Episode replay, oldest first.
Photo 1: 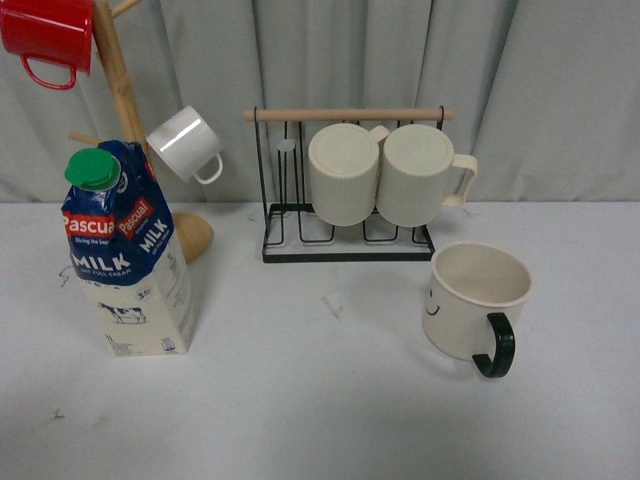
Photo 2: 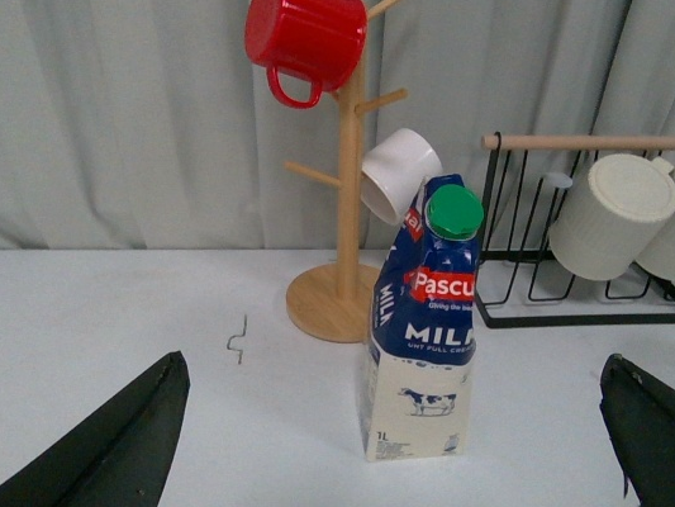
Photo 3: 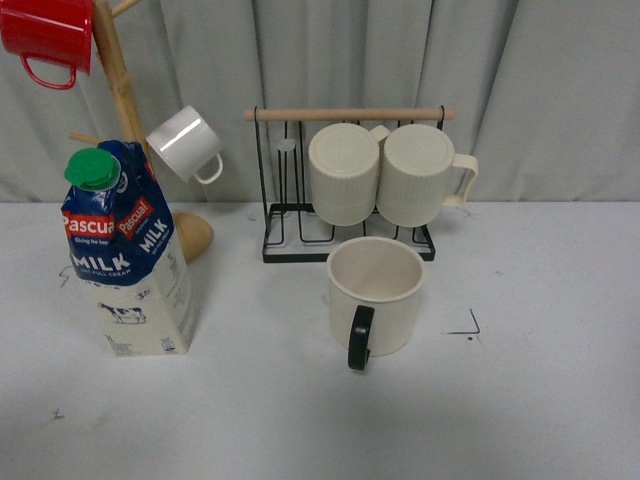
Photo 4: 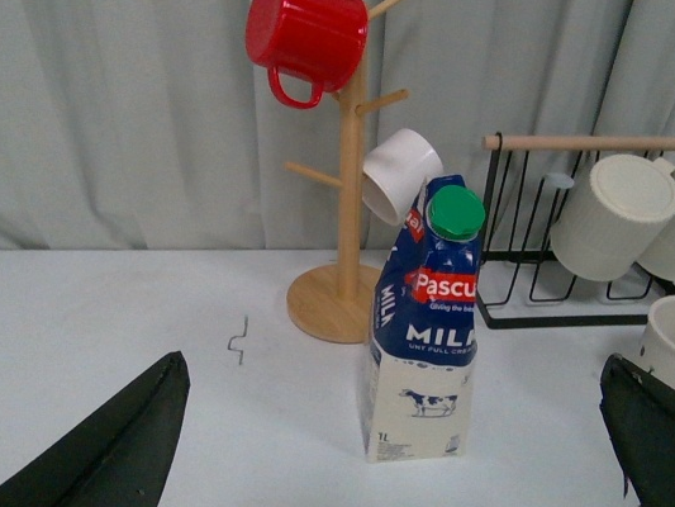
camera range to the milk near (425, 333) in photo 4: 28.5 cm
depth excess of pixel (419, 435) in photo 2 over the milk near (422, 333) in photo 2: 7.0 cm
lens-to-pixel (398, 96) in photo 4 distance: 37.0 cm
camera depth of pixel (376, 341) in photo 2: 31.2 cm
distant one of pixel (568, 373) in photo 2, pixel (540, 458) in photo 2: Pixel (568, 373) in photo 2
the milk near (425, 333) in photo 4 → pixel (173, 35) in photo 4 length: 36.3 cm
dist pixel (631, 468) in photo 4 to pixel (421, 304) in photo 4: 18.9 cm
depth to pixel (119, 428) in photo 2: 7.6 cm
